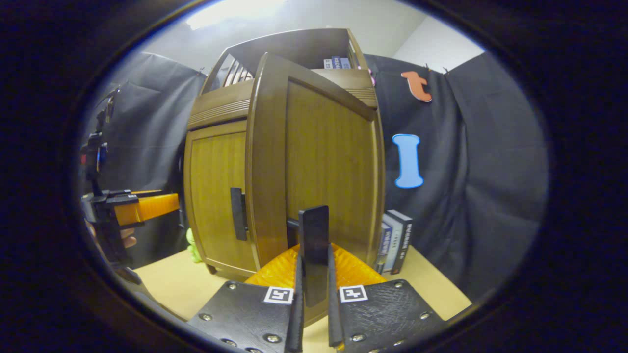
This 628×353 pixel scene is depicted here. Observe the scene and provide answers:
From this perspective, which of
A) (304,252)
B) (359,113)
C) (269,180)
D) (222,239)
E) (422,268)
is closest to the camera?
(304,252)

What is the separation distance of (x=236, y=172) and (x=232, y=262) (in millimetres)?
334

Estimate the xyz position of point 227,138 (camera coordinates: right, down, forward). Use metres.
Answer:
(-0.241, -0.131, 0.373)

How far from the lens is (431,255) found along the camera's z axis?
0.730 m

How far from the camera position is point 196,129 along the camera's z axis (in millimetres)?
377

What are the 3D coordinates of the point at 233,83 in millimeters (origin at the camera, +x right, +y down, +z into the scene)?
(-428, -582, 595)

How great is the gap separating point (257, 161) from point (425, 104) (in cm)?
106.3

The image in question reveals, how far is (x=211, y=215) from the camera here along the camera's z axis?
15.32 inches

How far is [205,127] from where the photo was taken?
37.6 cm

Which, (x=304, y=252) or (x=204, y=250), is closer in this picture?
(x=304, y=252)

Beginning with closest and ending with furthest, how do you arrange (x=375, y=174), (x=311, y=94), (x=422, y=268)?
(x=311, y=94) < (x=375, y=174) < (x=422, y=268)

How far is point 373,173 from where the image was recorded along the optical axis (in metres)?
0.339

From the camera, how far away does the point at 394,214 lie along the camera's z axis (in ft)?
1.841

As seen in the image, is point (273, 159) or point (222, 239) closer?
point (273, 159)

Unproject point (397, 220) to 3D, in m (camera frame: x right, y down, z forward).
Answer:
(0.311, 0.173, 0.515)

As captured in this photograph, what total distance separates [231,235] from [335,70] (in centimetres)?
61.4

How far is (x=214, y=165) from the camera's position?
382 millimetres

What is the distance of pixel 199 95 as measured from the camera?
0.381 meters

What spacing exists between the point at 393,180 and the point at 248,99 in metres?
0.762

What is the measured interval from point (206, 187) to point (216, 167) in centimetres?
7.4

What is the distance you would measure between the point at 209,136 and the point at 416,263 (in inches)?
39.30

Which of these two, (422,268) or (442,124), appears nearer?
(422,268)

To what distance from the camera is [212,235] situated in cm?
39.4
